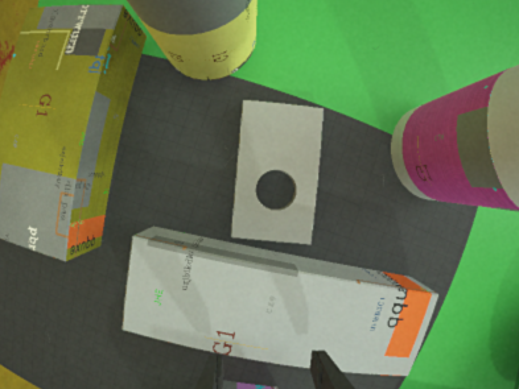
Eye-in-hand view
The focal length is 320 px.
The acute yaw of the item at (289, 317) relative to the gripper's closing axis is 13°.
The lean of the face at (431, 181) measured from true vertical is 0°.
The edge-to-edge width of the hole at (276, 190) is 2 centimeters.
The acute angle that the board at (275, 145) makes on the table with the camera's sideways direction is 85°.
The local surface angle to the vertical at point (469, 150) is 0°.
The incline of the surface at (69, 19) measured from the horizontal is 0°.
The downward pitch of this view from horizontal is 87°.
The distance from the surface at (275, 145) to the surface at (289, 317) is 9 centimeters.
